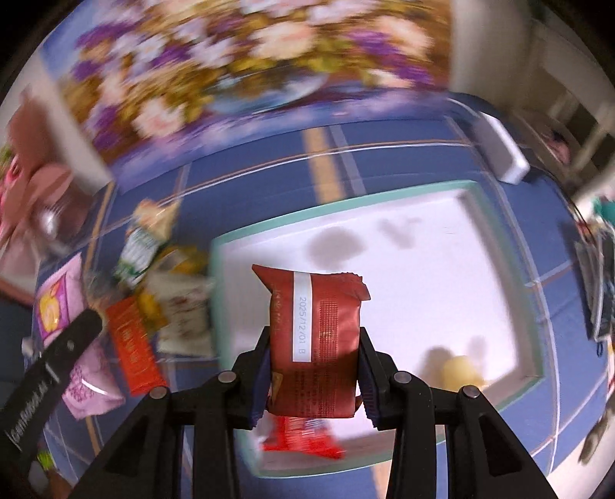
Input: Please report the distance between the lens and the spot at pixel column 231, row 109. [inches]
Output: approx. 10.1 inches
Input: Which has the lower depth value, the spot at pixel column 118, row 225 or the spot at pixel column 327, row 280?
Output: the spot at pixel column 327, row 280
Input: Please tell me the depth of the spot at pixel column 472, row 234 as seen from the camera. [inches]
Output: approx. 8.5 inches
